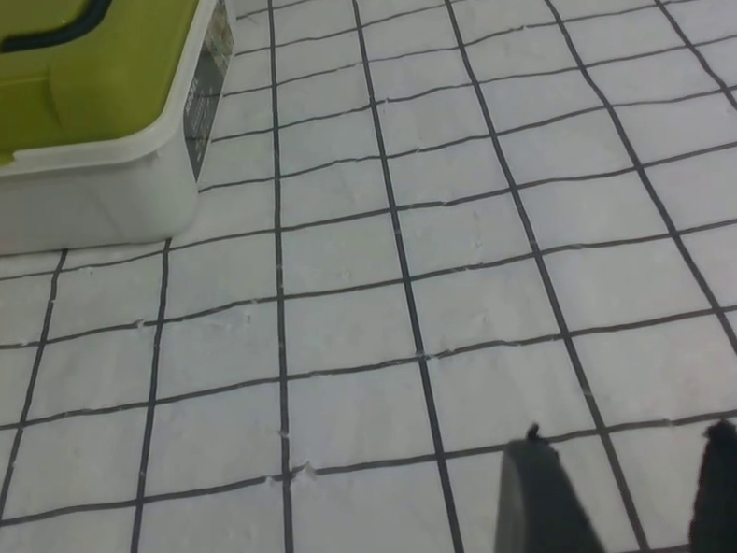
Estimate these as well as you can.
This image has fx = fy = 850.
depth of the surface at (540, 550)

roughly 8.2 cm

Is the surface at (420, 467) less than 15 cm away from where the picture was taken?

no

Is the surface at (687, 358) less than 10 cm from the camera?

no

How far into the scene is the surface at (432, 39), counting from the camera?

roughly 49.2 cm

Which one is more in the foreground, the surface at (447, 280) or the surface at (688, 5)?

the surface at (447, 280)

